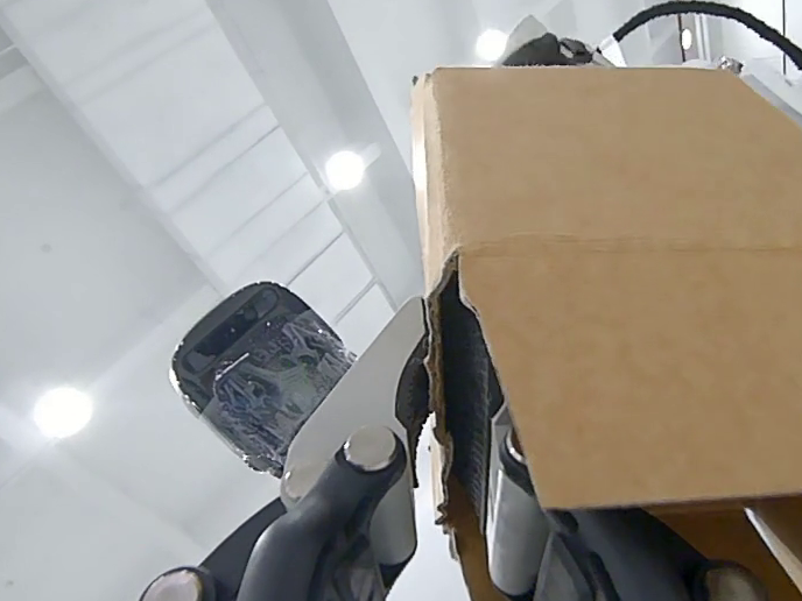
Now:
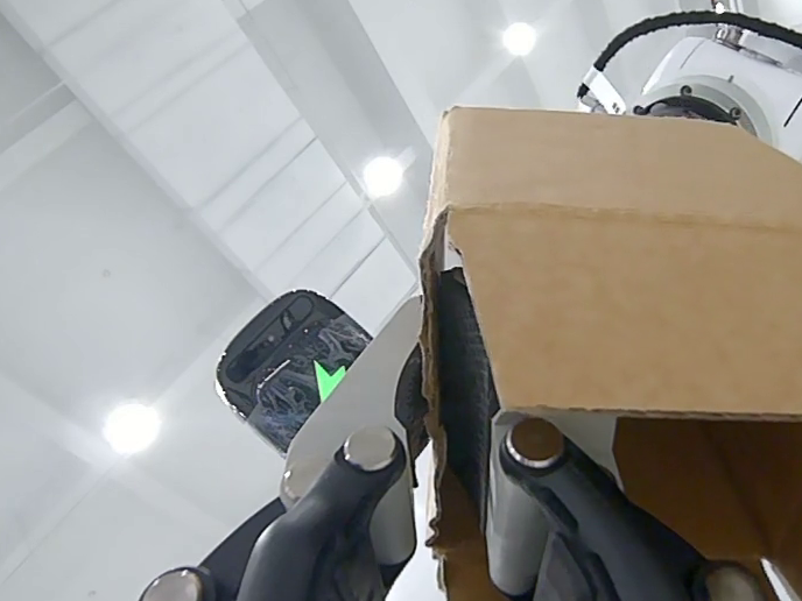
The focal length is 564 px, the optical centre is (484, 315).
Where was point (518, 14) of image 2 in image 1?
[491, 21]
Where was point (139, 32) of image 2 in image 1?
[100, 0]
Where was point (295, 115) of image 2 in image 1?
[259, 101]
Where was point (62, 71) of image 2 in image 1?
[14, 34]
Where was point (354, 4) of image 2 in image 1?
out of view
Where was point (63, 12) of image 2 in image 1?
out of view
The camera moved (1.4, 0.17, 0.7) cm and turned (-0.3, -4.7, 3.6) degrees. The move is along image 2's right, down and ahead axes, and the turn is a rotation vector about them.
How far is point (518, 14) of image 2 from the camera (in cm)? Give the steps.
In image 1: (491, 21)
Lens distortion: small
With the camera's turn undone = (491, 21) rotated by (0.3, 4.7, -3.6) degrees = (519, 15)
Disparity in x = 519 - 518 = 1 px, too small to triangulate
Depth ≈ 519.0 cm
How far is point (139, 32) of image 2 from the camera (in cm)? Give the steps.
In image 1: (100, 0)
Lens distortion: too large to triangulate
Depth ≈ 295.1 cm
